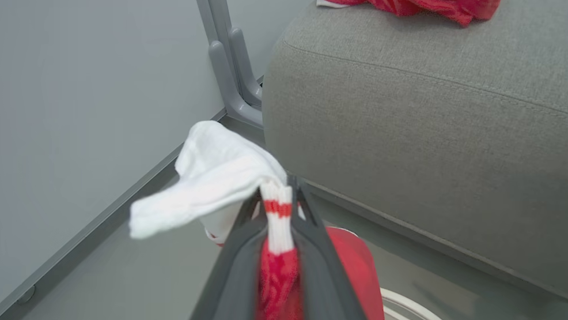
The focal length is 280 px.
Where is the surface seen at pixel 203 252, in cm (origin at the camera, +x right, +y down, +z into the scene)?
(-15.6, 18.0, 53.1)

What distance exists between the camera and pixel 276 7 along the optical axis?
74.6 cm

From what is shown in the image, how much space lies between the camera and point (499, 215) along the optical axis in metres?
0.316

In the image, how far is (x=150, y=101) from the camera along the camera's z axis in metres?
0.526

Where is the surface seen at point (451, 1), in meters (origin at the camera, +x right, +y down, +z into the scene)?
(0.181, -0.170, 0.308)

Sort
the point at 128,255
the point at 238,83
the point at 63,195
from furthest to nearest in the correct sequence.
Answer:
1. the point at 238,83
2. the point at 128,255
3. the point at 63,195

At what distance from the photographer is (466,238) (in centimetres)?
36.4

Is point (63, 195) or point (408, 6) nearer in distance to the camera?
point (408, 6)

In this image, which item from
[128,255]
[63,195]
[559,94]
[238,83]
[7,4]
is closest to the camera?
[559,94]

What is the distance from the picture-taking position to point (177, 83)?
1.863 ft

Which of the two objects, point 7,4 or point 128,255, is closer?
point 7,4

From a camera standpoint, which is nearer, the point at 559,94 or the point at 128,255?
the point at 559,94

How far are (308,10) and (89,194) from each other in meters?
0.481

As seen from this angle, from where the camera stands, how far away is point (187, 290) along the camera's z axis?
484mm

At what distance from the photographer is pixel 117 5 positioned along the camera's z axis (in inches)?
16.53

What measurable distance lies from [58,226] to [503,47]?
2.204ft

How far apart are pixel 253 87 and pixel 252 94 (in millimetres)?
25

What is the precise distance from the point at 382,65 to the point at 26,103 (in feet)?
1.532

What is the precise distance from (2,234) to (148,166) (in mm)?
260

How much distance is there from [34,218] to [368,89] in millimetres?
532

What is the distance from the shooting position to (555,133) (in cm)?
25.7

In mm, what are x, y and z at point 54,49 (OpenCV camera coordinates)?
(-318, -155, 369)

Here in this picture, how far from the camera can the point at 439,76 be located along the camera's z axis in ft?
0.977
